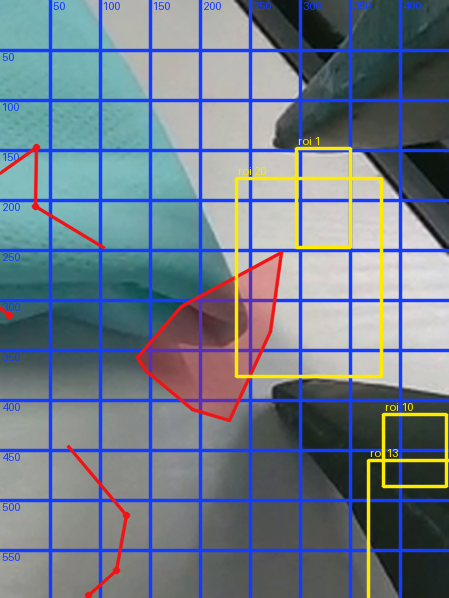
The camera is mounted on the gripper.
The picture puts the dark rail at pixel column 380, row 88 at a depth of 3.8 inches.
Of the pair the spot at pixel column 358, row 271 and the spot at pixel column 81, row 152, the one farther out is the spot at pixel column 358, row 271.
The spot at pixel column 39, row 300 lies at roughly 5.1 inches from the camera.
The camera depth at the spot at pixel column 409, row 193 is 10.1 inches.
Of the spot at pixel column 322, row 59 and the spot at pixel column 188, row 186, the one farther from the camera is the spot at pixel column 322, row 59.
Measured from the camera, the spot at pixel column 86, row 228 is 5.1 inches away.
